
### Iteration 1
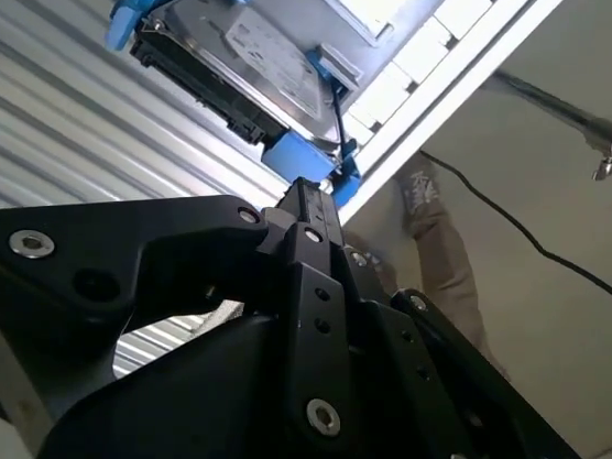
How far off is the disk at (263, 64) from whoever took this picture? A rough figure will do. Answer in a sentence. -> From the lens, the disk at (263, 64) is about 207mm away.
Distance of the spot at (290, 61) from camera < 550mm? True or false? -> True
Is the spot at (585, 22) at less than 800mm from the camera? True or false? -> False
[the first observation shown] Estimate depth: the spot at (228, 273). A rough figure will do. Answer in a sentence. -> The photo places the spot at (228, 273) at a depth of 103mm.
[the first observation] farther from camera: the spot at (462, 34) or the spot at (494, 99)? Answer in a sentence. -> Between the spot at (462, 34) and the spot at (494, 99), the object deeper in the scene is the spot at (494, 99).

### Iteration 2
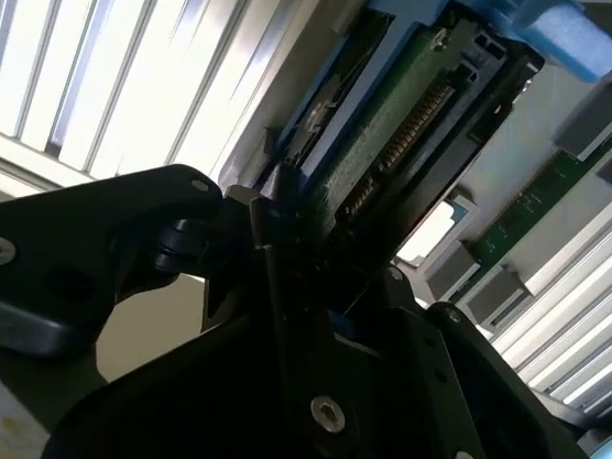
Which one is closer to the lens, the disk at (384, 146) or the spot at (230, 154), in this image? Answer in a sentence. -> Between the spot at (230, 154) and the disk at (384, 146), the nearer to the camera turns out to be the disk at (384, 146).
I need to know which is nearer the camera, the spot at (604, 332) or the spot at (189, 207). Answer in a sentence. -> Of the spot at (604, 332) and the spot at (189, 207), nearest the camera position is the spot at (189, 207).
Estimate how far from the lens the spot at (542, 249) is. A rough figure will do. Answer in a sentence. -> The z-distance from the camera to the spot at (542, 249) is 280mm.
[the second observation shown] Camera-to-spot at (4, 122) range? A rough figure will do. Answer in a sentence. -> From where the picture was taken, the spot at (4, 122) is about 235mm away.
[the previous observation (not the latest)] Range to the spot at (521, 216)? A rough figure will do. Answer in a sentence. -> The distance between the lens and the spot at (521, 216) is 1345mm.

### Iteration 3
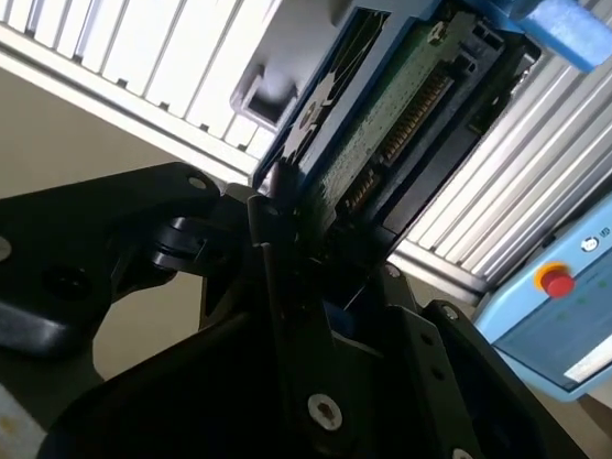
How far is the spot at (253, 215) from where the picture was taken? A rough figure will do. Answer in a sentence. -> The distance from the camera to the spot at (253, 215) is 110mm.
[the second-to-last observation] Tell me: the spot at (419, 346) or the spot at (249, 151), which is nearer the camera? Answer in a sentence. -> Measured from the camera, the closer of the spot at (419, 346) and the spot at (249, 151) is the spot at (419, 346).

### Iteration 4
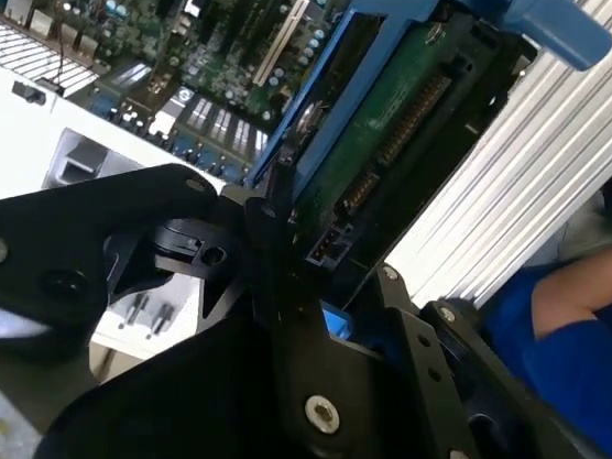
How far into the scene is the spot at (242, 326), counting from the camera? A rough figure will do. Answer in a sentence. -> The photo places the spot at (242, 326) at a depth of 83mm.
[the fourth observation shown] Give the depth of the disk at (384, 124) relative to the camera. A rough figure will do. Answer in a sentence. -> The scene depth at the disk at (384, 124) is 104mm.
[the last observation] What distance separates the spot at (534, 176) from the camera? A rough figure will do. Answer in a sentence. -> The camera sees the spot at (534, 176) at a depth of 511mm.
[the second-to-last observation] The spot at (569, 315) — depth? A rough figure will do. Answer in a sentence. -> The range from the camera to the spot at (569, 315) is 506mm.
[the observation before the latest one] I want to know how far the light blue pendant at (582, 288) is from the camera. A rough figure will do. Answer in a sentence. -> Looking through the camera, the light blue pendant at (582, 288) is about 487mm away.
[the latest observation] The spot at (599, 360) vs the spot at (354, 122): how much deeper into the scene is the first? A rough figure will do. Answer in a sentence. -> Relative to the camera, the spot at (599, 360) is deeper than the spot at (354, 122) by 553mm.
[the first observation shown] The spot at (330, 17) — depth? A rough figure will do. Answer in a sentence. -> Seen from the camera, the spot at (330, 17) lies at a depth of 292mm.
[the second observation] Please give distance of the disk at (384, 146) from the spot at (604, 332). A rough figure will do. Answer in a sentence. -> distance from the disk at (384, 146) to the spot at (604, 332) is roughly 313mm
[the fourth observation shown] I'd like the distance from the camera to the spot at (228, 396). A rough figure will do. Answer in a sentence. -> The camera sees the spot at (228, 396) at a depth of 68mm.
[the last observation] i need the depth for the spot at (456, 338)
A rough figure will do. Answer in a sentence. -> The spot at (456, 338) appears at a camera distance of 109mm.
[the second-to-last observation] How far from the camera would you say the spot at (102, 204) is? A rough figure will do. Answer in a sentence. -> From the lens, the spot at (102, 204) is about 84mm away.
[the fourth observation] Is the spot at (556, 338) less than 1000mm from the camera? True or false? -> True
